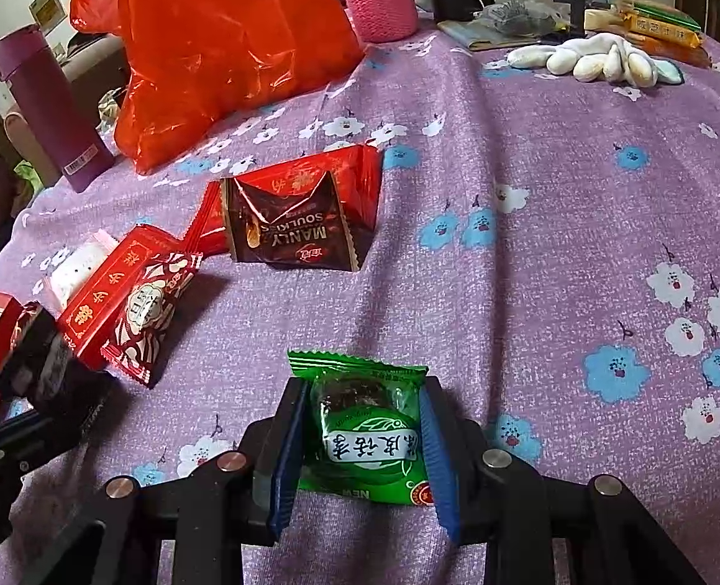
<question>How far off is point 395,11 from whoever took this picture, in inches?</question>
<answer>13.3 in.</answer>
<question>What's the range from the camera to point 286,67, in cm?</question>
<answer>28.4 cm.</answer>
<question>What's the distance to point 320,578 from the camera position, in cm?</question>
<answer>9.6 cm.</answer>
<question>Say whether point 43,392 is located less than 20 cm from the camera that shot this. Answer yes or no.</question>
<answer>Yes.</answer>
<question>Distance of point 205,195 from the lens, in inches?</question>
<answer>8.9 in.</answer>
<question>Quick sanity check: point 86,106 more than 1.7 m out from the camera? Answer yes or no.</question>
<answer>No.</answer>
